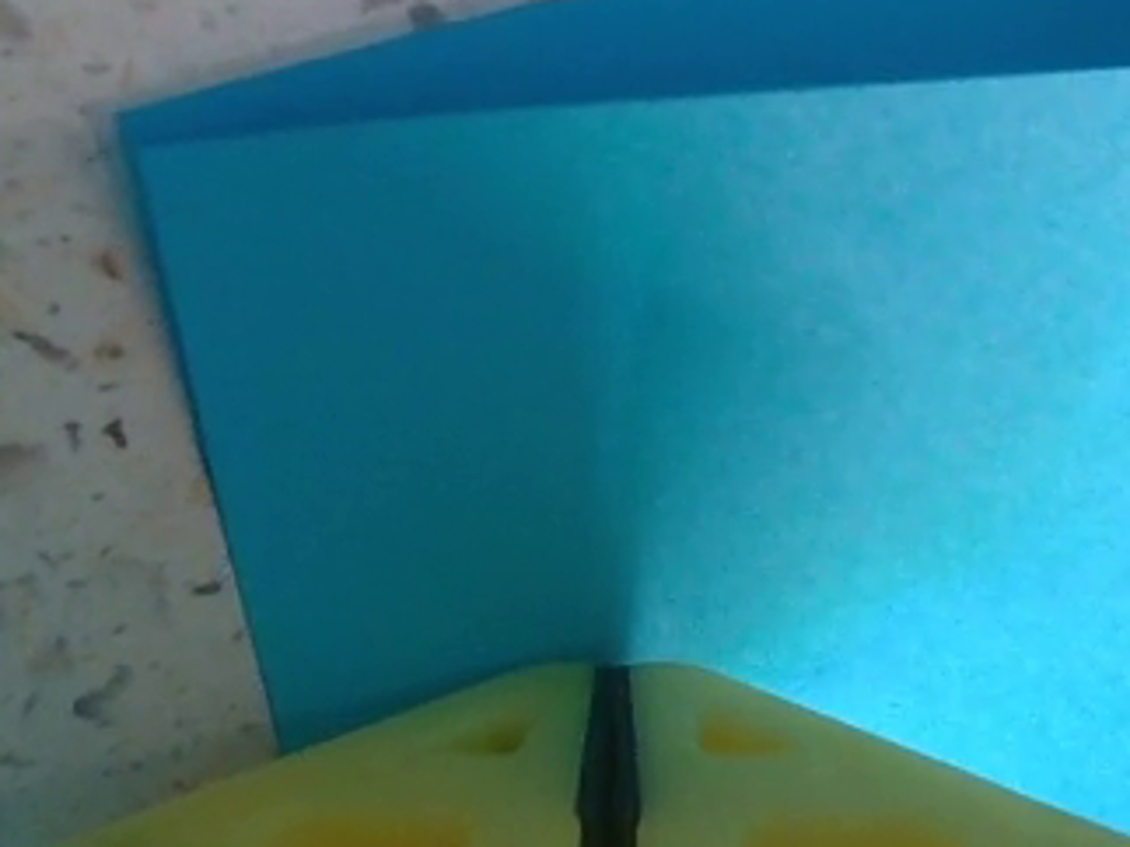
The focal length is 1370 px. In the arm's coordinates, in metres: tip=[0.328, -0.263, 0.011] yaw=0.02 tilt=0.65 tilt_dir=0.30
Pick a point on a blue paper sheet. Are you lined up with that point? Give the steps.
Blue paper sheet: at (876, 316)
Where the gripper would land if lowered straight down: (596, 713)
Offset right in the image ≈ 0.017 m
Offset up in the image ≈ 0.029 m
Image right, in the arm's axes = (cos(yaw), sin(yaw)) = (cos(0.02), sin(0.02)) = (1.000, 0.020)
Image up, in the arm's axes = (-sin(yaw), cos(yaw)) = (-0.020, 1.000)
Move = offset right × image right + offset up × image up = 0.017 × (1.000, 0.020) + 0.029 × (-0.020, 1.000) = (0.016, 0.029) m
New position = tip + move = (0.328, -0.263) + (0.016, 0.029) = (0.344, -0.234) m
Length of the move = √(0.016² + 0.029²) = 0.033 m
Lined up (within 0.02 m)? 0.033 ≥ 0.02, so no
